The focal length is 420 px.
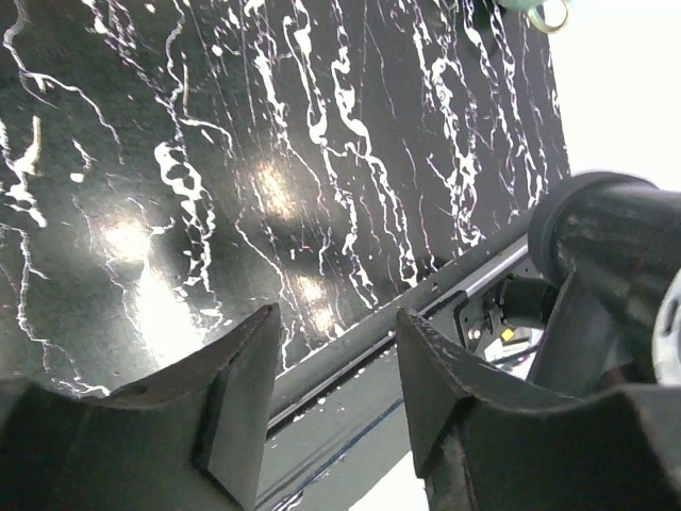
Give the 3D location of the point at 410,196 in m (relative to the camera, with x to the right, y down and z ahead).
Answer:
(0.071, -0.066, 0.434)

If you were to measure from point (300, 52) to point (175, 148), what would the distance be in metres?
0.139

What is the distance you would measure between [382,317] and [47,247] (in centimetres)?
28.7

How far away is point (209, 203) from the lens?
30.8 cm

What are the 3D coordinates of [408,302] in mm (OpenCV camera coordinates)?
(70, 46, 442)

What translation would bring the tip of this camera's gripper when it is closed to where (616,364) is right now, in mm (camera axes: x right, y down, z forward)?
(109, 22, 11)

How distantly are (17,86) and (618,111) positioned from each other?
72.0cm

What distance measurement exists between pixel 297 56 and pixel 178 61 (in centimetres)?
10.1

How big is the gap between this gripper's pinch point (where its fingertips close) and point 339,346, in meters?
0.250

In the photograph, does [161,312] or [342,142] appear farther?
[342,142]

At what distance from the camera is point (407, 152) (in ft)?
1.403

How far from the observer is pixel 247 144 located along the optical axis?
32.4cm

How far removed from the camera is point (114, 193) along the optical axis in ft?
0.885

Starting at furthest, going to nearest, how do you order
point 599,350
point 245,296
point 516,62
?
1. point 516,62
2. point 245,296
3. point 599,350

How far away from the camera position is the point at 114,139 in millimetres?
268

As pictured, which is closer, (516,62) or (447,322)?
(447,322)

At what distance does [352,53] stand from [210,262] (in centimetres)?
23.1

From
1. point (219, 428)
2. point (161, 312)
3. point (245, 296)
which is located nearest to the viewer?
point (219, 428)

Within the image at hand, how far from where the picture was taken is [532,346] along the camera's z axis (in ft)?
1.894

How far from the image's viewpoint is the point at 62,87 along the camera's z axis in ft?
0.821

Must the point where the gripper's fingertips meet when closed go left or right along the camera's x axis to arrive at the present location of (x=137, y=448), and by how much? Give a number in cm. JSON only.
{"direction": "left", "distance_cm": 2.4}

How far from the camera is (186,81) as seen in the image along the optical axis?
29.4 centimetres

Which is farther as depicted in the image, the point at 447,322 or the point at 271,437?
the point at 447,322

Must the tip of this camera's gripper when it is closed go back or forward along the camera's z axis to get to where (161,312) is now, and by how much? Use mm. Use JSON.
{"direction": "forward", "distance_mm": 141}

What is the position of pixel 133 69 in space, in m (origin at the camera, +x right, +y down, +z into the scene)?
(-0.139, -0.126, 0.273)

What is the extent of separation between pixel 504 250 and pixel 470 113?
0.605 ft

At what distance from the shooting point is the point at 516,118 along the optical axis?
547 mm
